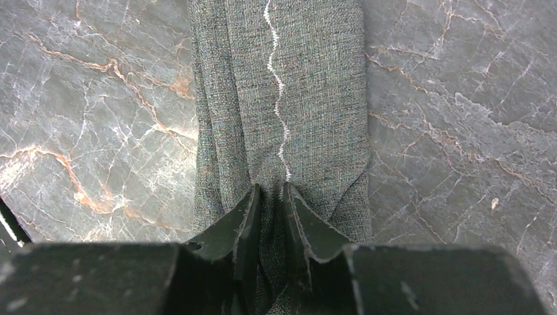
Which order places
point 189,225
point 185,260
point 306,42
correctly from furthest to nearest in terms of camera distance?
1. point 189,225
2. point 306,42
3. point 185,260

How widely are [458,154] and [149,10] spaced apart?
0.628 ft

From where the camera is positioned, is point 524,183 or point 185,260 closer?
point 185,260

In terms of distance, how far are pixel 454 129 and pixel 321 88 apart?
7.4cm

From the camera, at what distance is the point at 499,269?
33mm

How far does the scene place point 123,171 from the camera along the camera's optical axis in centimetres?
17.2

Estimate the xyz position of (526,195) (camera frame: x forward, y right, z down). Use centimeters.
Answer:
(14.9, 12.7, 2.0)

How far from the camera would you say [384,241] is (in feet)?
0.513

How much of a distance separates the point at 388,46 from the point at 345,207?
89mm

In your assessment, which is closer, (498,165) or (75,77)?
(498,165)

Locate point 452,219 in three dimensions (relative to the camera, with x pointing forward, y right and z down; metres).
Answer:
(0.153, 0.092, 0.033)

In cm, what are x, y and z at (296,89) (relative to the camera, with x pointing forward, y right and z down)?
(14.6, 0.9, -3.4)

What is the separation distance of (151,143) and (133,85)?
3.7cm

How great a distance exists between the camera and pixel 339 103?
146 mm

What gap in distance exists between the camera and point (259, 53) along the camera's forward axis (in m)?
0.146

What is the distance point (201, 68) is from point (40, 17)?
11.2cm

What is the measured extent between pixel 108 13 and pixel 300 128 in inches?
5.42

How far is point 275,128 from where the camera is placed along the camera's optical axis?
14.8 centimetres

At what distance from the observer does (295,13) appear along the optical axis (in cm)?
14.3

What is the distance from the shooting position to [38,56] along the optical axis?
17.8cm

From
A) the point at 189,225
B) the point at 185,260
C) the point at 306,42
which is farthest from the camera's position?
the point at 189,225

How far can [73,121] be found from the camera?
17.5 cm
